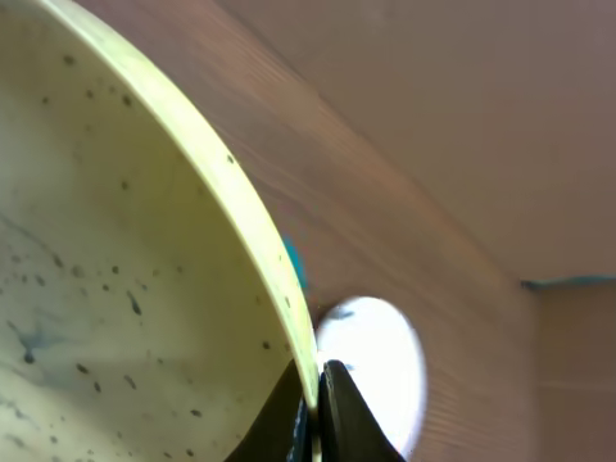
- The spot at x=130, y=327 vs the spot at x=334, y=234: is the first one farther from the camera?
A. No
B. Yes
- A. No
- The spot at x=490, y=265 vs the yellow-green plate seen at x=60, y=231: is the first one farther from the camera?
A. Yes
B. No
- A. Yes
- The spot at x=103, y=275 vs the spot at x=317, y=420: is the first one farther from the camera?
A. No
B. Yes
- B. Yes
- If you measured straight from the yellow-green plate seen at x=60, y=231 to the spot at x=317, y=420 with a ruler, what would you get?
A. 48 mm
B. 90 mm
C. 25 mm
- B. 90 mm
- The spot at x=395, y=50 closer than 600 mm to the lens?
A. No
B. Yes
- B. Yes
